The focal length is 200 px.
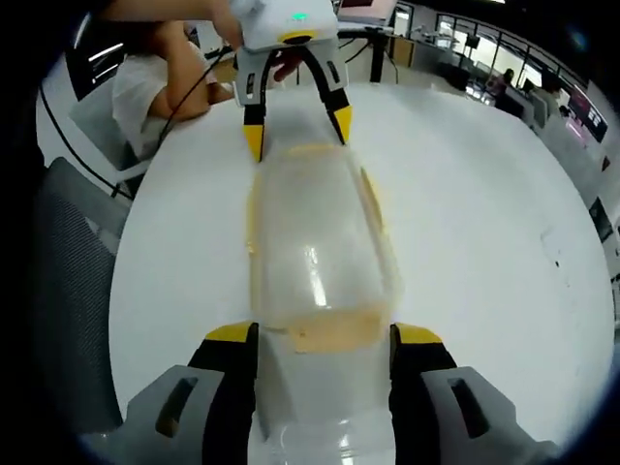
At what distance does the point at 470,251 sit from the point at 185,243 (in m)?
0.275

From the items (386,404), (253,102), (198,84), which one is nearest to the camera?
(386,404)

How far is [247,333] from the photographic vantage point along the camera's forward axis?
0.307ft

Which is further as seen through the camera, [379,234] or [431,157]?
[431,157]

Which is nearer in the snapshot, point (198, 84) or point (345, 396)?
point (345, 396)

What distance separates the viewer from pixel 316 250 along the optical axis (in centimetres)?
16.3

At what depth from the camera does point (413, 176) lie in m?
0.204

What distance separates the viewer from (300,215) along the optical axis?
18.0cm

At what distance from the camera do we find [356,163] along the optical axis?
21.4 centimetres

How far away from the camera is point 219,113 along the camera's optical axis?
31.4 cm

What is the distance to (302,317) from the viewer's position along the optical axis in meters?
0.135

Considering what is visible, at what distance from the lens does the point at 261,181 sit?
20.4cm

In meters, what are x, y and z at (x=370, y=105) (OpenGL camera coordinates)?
(0.091, 0.228, -0.297)

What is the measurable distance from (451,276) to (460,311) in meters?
0.032

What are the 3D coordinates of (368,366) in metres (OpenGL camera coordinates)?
(0.035, -0.090, -0.118)

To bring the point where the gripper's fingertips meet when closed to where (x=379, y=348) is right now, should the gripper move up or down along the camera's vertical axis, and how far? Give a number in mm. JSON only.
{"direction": "down", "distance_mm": 23}

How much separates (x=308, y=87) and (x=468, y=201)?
1.211 feet

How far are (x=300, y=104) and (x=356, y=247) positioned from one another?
0.280 metres

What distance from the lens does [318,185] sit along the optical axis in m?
0.198

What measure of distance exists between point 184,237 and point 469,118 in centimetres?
56.0

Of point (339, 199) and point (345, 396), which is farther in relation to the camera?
point (339, 199)

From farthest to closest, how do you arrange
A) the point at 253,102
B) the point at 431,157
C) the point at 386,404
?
the point at 431,157, the point at 253,102, the point at 386,404

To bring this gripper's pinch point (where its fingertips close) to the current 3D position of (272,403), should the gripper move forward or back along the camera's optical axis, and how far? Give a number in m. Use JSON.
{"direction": "back", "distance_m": 0.023}

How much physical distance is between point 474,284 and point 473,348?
0.058m

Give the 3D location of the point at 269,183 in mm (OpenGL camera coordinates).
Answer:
(-49, 54, -202)

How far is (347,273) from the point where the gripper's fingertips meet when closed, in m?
0.038

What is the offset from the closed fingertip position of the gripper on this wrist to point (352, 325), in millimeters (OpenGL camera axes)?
(12, -6, -2)
